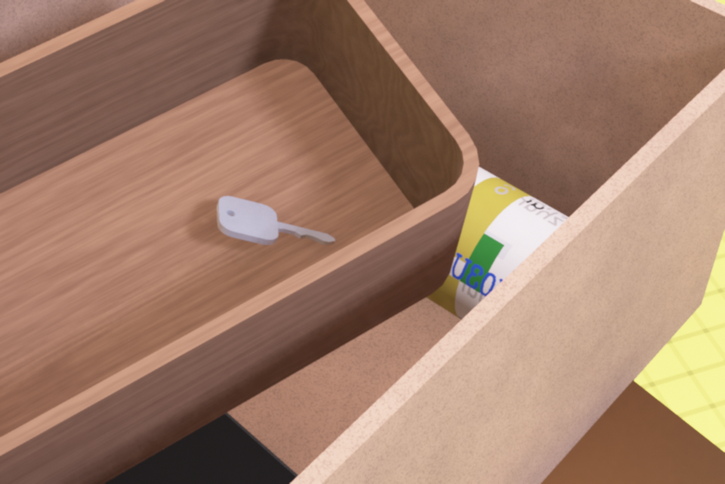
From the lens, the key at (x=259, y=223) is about 22 inches away.
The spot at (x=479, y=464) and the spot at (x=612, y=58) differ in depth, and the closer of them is the spot at (x=479, y=464).
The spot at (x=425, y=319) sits 26 inches from the camera.
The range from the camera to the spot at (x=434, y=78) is 28 inches.
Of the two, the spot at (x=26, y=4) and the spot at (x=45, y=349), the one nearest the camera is the spot at (x=45, y=349).
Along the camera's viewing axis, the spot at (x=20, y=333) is 21 inches out.
